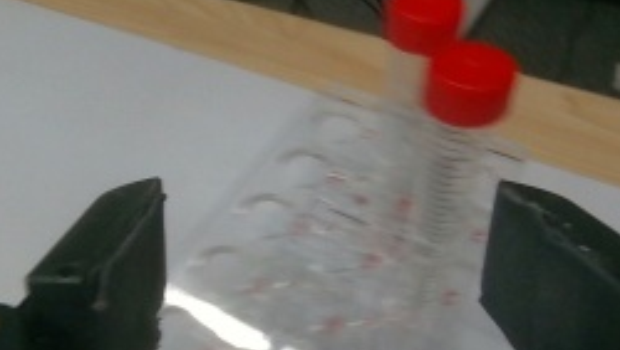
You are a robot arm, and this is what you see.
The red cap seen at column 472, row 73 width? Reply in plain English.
Something like 0.018 metres.
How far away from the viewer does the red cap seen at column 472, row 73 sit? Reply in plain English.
It's about 0.121 metres away.
